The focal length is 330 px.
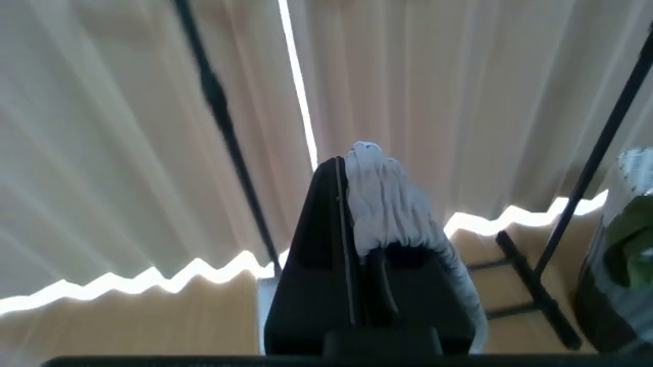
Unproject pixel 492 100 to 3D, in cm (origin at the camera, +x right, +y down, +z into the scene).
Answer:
(43.2, -20.9, 84.8)

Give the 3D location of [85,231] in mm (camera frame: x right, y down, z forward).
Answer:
(-719, 153, 993)

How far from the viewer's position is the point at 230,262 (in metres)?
1.182

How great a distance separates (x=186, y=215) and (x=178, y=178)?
0.145 metres

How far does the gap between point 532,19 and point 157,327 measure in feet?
4.402

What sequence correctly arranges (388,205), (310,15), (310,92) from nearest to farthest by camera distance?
1. (388,205)
2. (310,15)
3. (310,92)

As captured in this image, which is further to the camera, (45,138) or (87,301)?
(87,301)

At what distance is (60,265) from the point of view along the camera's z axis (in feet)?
3.589

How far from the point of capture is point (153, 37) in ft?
2.205

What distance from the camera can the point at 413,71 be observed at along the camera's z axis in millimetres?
784

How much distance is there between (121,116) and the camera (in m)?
0.763

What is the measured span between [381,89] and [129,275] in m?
1.057

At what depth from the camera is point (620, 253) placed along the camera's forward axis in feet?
2.098

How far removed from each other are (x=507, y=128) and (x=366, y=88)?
1.392 feet

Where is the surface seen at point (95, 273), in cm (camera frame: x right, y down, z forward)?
(-79.3, 32.1, 114.3)

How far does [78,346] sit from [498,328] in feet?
4.267

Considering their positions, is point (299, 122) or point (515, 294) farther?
point (515, 294)

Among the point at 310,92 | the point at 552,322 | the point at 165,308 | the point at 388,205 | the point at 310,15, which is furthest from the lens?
the point at 165,308

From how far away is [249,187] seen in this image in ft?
2.020

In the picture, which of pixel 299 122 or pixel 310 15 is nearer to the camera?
pixel 310 15

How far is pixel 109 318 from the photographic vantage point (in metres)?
1.113

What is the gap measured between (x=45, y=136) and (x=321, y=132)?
0.649 meters

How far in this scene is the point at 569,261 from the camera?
3.354 feet
